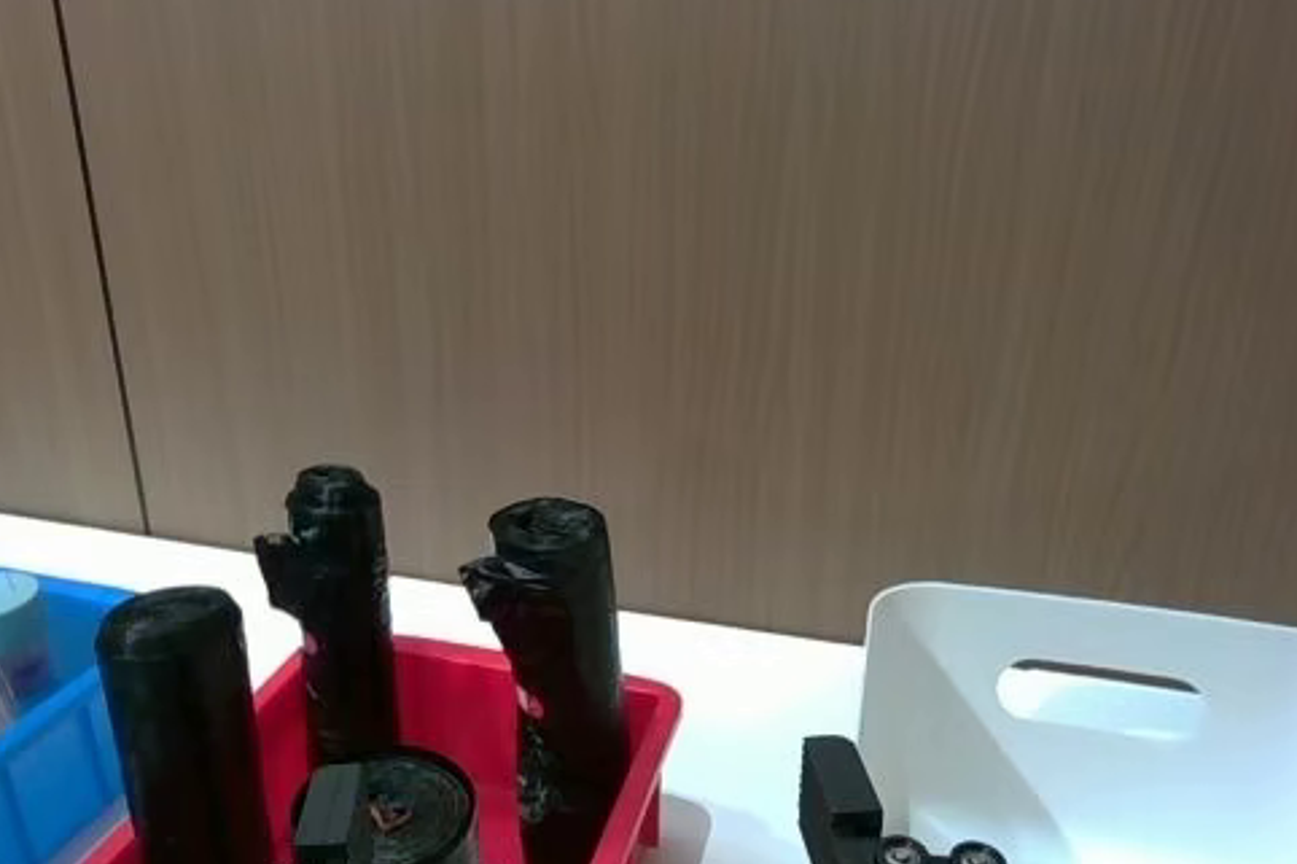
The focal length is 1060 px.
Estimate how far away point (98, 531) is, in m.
0.773
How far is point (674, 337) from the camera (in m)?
0.594
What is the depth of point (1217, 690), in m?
0.426
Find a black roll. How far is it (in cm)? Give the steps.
Pixel: (173, 658)
Edge pixels: (129, 813), (262, 795)
Size in the image = √((262 - 129)² + (813 - 795)²) = 134 px
True size ≈ 4.2 cm
Depth = focal length · true size / size in the image = 1060 · 4.2 / 134 = 33.2 cm
